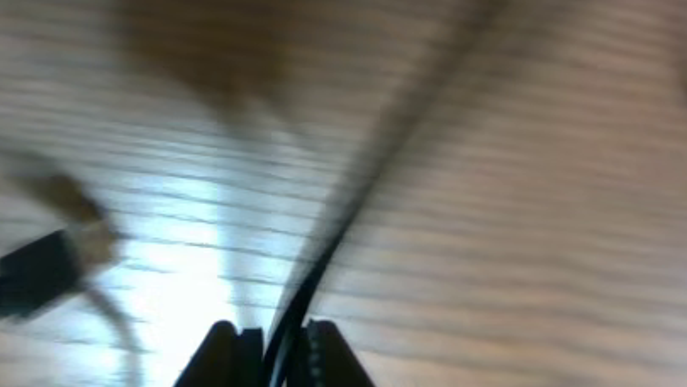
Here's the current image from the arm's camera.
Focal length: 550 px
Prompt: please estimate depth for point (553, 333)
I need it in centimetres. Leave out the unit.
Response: 18.0

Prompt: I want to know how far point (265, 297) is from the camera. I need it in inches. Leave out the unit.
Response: 6.0

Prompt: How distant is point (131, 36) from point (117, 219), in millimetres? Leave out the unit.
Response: 46

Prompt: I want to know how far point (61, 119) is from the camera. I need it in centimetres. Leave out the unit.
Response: 12.1

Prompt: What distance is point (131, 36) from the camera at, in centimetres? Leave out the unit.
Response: 11.8

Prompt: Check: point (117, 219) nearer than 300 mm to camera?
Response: Yes.

